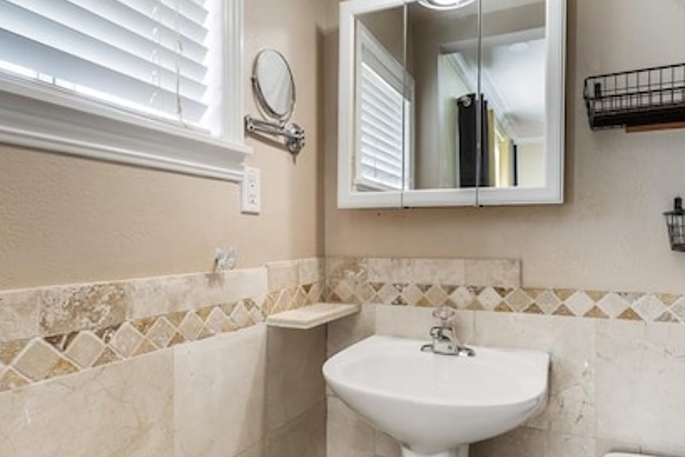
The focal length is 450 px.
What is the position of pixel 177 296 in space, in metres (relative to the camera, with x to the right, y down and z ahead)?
(-0.36, 0.15, 1.02)

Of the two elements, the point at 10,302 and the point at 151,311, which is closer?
the point at 10,302

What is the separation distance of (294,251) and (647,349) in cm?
102

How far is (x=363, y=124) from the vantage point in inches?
58.0

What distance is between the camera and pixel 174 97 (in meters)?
1.08

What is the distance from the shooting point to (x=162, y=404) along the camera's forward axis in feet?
3.20

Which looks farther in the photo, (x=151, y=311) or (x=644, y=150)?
(x=644, y=150)

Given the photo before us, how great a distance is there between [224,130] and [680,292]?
1233 mm

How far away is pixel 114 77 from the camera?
95 cm

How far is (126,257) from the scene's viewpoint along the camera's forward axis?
922 millimetres

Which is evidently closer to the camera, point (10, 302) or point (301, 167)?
point (10, 302)

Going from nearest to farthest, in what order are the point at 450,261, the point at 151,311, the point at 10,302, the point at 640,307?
the point at 10,302 < the point at 151,311 < the point at 640,307 < the point at 450,261

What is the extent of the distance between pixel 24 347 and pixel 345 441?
109cm

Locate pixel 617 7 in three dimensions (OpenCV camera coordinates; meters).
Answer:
(0.73, -0.59, 1.18)

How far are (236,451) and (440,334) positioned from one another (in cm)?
63

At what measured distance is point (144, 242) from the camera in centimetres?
96

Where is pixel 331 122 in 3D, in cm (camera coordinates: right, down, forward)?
(-3, -36, 158)

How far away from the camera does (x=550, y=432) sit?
4.04ft

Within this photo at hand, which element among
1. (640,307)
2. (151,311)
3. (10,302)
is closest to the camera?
(10,302)

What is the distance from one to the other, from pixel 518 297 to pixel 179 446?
0.96 m

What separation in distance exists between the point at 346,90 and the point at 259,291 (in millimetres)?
693

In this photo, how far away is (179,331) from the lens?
3.34 ft

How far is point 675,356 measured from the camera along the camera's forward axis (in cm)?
110
